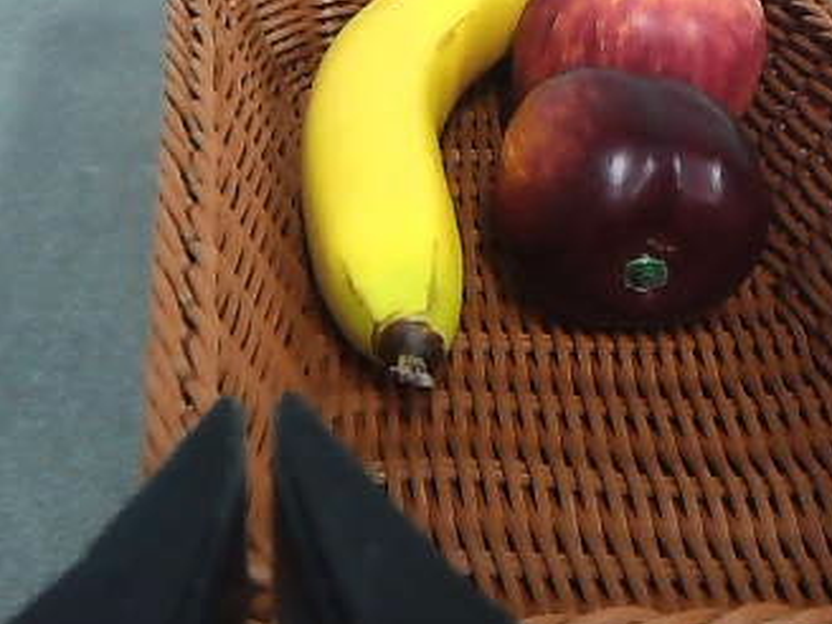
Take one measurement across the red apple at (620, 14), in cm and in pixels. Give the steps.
Physical size: about 6.6 cm
Edge pixels: (526, 5), (766, 28)
Size in pixels = sqrt((766 - 526)^2 + (28 - 5)^2) = 241 px
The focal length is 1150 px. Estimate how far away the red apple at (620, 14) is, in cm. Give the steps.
Depth = focal length * physical size / size in pixels = 1150 * 6.6 / 241 = 31.5 cm
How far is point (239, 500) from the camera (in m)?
0.105
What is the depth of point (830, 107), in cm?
31.7
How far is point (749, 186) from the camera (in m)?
0.274
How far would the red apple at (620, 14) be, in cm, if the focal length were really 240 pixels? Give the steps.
Depth = focal length * physical size / size in pixels = 240 * 6.6 / 241 = 6.6 cm
